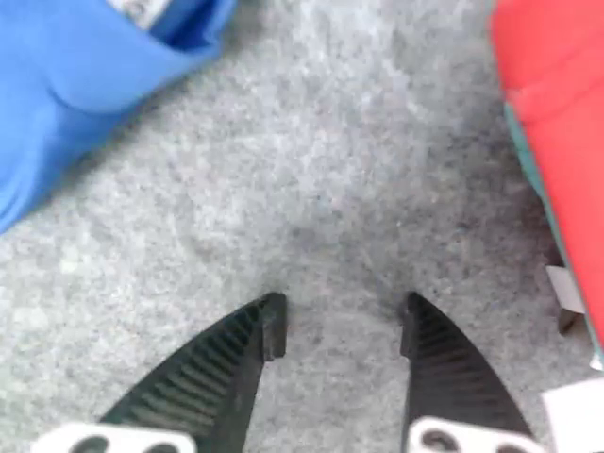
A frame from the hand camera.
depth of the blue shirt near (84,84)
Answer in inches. 3.8 in
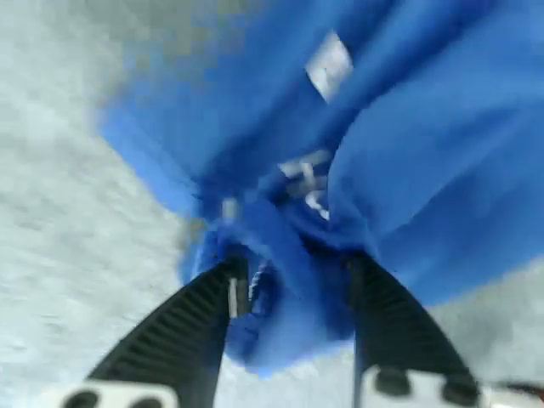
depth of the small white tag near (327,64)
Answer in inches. 4.8 in
